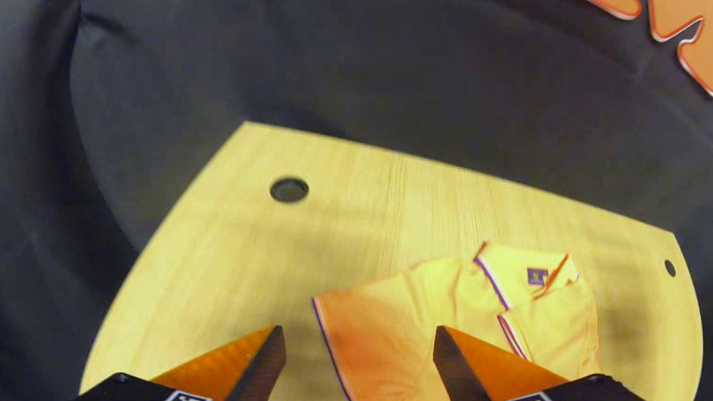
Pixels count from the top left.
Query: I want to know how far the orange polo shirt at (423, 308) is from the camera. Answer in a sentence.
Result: The range from the camera to the orange polo shirt at (423, 308) is 0.313 m.
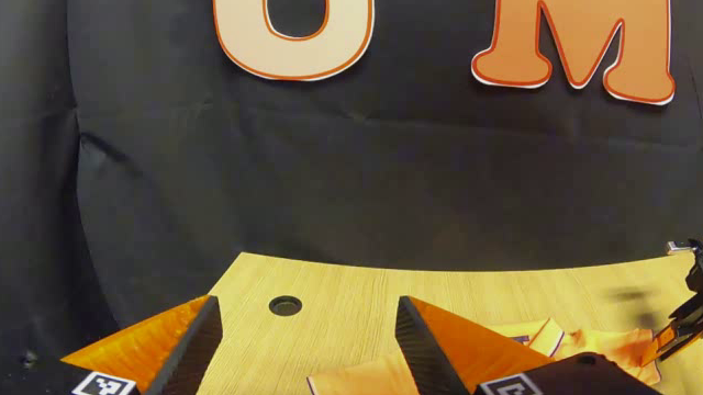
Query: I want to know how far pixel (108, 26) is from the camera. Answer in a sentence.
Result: The range from the camera to pixel (108, 26) is 0.451 m.
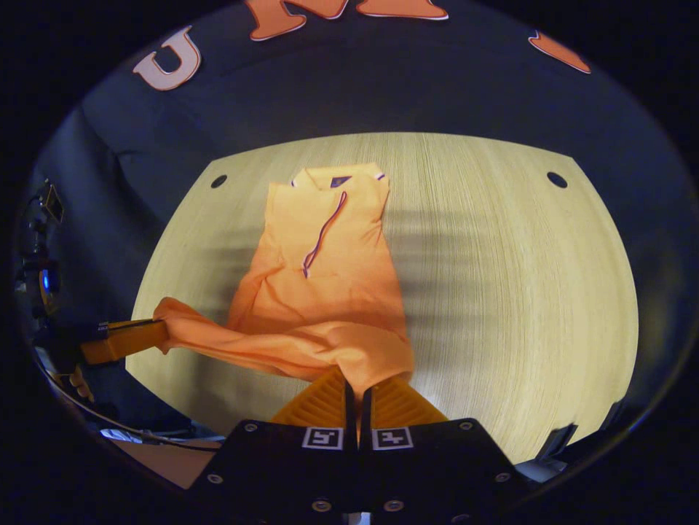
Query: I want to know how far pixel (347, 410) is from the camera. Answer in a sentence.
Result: The range from the camera to pixel (347, 410) is 0.089 m.
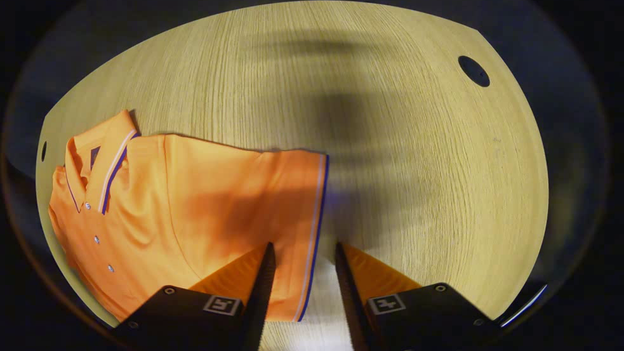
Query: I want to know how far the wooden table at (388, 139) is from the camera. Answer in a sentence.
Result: The range from the camera to the wooden table at (388, 139) is 0.152 m.
